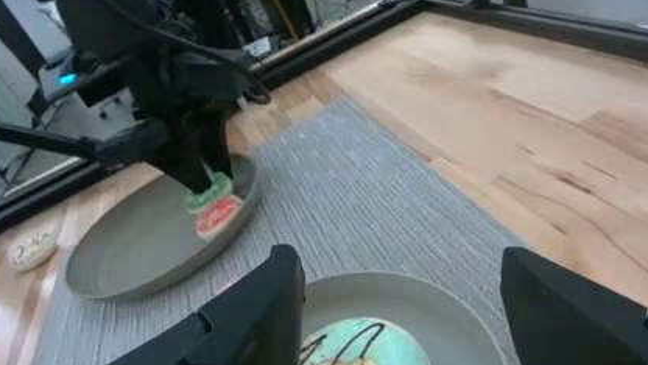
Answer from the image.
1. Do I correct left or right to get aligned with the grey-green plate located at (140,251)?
Left.
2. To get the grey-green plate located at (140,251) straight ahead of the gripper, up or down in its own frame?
Down.
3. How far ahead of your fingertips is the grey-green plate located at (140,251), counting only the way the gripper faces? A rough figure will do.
~32 centimetres.
